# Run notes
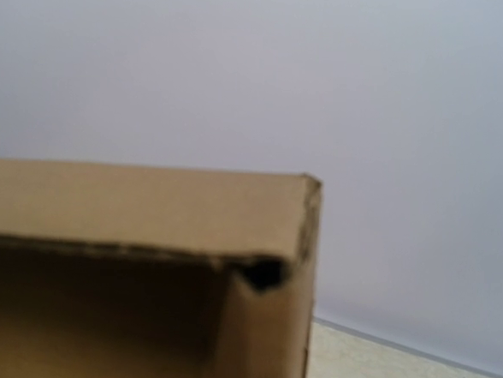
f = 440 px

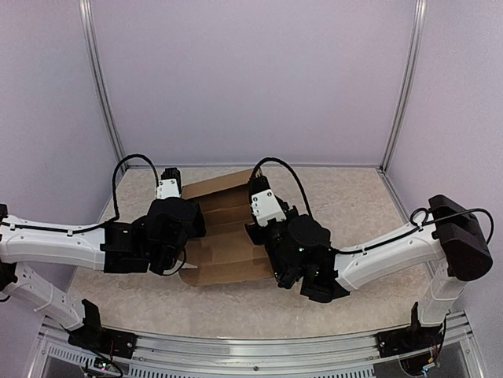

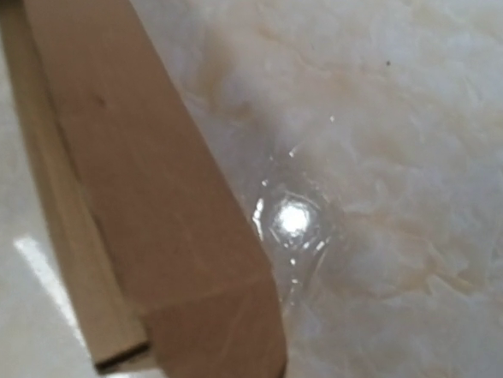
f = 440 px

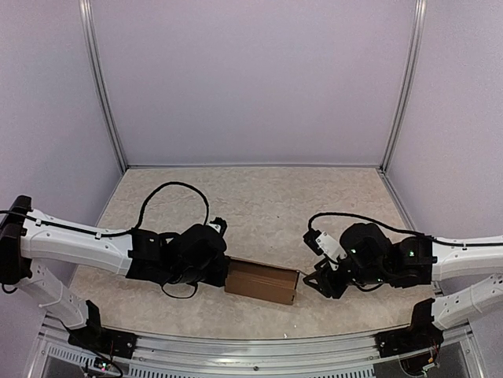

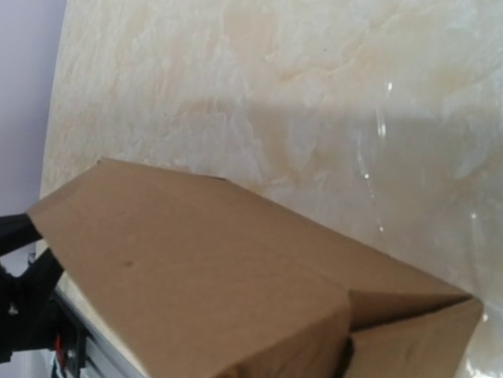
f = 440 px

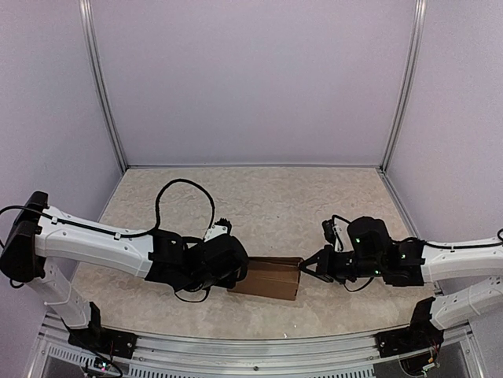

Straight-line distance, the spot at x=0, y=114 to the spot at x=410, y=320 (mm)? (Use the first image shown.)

743 millimeters

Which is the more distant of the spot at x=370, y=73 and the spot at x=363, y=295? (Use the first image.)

The spot at x=363, y=295

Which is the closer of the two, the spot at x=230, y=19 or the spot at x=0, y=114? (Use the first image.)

The spot at x=230, y=19

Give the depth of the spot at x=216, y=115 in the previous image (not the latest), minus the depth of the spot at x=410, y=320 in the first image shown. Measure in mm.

-327 millimeters

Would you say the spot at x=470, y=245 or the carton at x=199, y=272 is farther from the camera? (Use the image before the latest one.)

The spot at x=470, y=245

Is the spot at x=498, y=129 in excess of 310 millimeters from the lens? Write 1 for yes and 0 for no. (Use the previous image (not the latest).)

0

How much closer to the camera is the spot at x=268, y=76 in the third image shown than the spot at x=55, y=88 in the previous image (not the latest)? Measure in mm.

403 millimeters

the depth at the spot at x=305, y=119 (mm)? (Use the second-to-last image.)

239 millimeters

